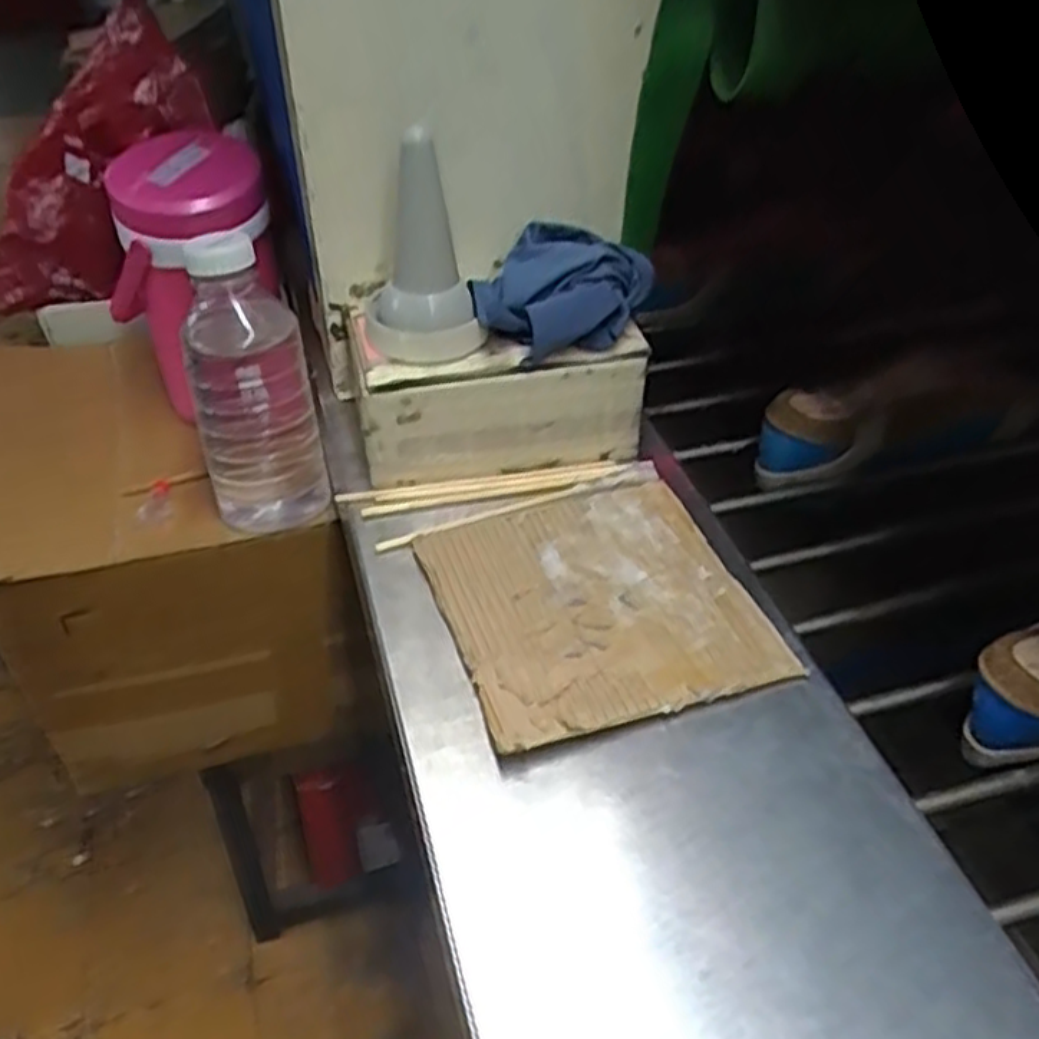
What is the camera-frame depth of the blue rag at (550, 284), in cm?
62.8
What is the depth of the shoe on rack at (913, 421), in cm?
71.9
